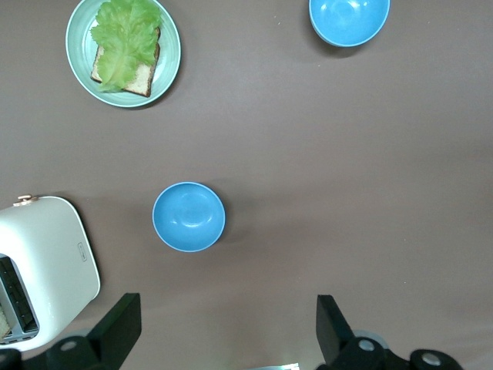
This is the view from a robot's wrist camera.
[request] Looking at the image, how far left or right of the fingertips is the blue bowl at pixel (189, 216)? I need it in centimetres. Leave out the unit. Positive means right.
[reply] -11.1
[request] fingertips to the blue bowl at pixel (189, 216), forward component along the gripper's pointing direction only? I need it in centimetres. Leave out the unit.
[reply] 43.4
